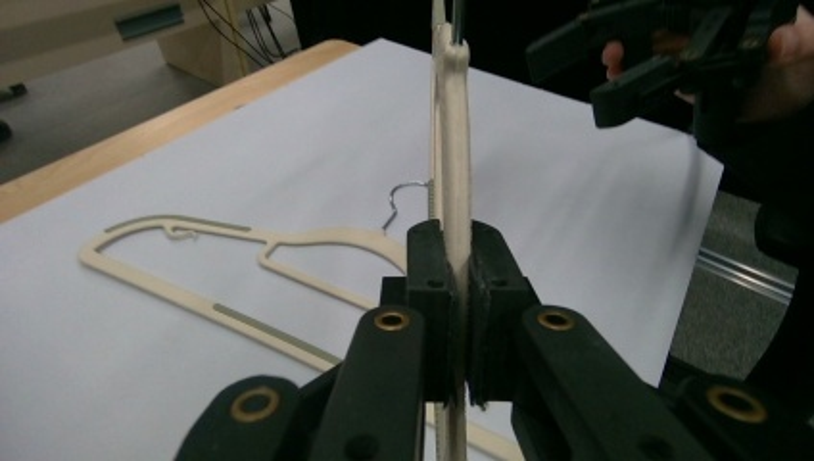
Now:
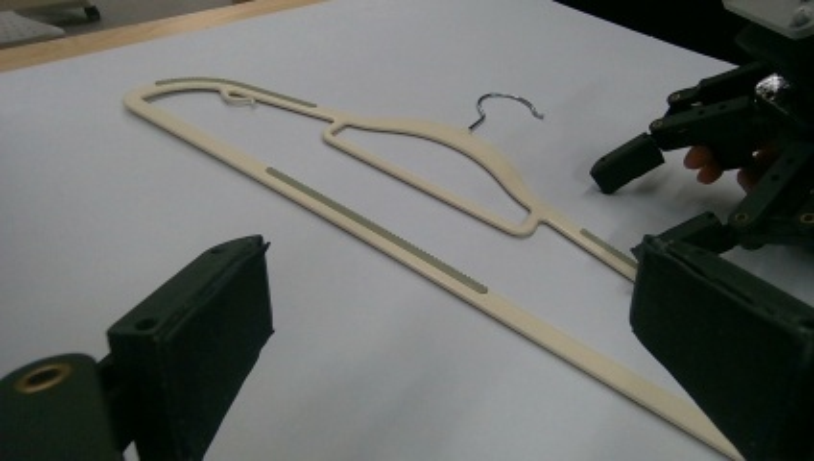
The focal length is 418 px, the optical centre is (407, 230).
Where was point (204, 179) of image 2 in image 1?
[161, 325]
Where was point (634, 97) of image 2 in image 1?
[524, 163]
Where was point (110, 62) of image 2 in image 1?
[58, 212]
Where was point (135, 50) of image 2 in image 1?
[79, 194]
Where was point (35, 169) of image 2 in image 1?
[10, 345]
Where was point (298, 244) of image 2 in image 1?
[247, 375]
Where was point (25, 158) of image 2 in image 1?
out of view
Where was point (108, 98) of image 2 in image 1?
[63, 254]
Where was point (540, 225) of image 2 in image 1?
hidden
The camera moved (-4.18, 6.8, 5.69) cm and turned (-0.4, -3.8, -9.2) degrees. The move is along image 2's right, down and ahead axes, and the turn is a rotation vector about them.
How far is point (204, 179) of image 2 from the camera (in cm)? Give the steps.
Match in image 1: (161, 325)
Lens distortion: small
With the camera's turn undone = (161, 325) rotated by (0.4, 3.8, 9.2) degrees = (186, 282)
Shift in y = 282 − 179 = 103 px
Pixels from centre = 282 − 230 = 52 px
Depth = (focal length × move down − pixels from centre × move ahead) / shift = (418 × 6.8 − 52 × 5.69) / 103 = (2842.4 − 295.88) / 103 = 2546.52 / 103 = 24.7 cm
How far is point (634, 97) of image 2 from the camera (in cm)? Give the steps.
Match in image 1: (524, 163)
Lens distortion: small
With the camera's turn undone = (524, 163) rotated by (0.4, 3.8, 9.2) degrees = (564, 181)
Shift in y = 181 − 97 = 84 px
Pixels from centre = 181 − 230 = -49 px
Depth = (focal length × move down − pixels from centre × move ahead) / shift = (418 × 6.8 − (-49) × 5.69) / 84 = (2842.4 − (-278.81)) / 84 = 3121.21 / 84 = 37.2 cm
